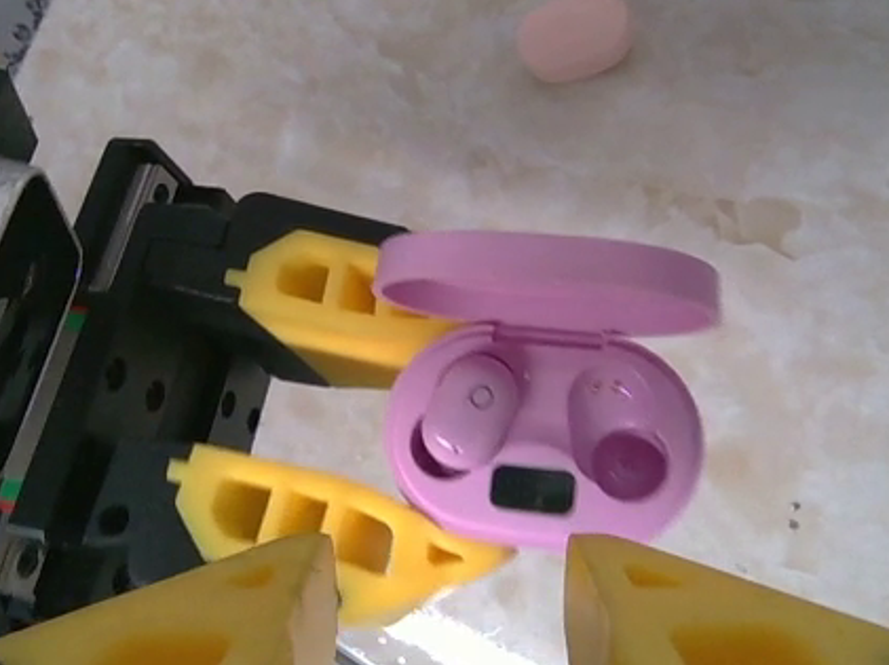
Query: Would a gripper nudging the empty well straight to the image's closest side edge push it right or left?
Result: right
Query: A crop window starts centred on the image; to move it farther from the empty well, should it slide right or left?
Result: left
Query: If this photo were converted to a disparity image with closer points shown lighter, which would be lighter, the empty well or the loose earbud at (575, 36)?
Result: the empty well
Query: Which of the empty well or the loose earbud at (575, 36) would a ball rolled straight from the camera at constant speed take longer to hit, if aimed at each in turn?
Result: the loose earbud
